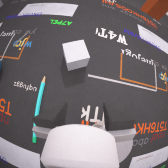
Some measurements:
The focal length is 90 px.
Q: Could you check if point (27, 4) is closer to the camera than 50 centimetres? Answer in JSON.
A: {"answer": true}
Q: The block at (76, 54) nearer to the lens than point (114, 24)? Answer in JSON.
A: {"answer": true}
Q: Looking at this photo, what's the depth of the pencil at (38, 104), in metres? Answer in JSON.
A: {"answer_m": 0.141}
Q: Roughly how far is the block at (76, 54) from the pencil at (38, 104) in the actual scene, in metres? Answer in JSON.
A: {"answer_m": 0.101}
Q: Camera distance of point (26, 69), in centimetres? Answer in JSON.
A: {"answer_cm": 15.5}
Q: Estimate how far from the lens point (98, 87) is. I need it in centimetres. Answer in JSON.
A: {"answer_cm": 16.5}
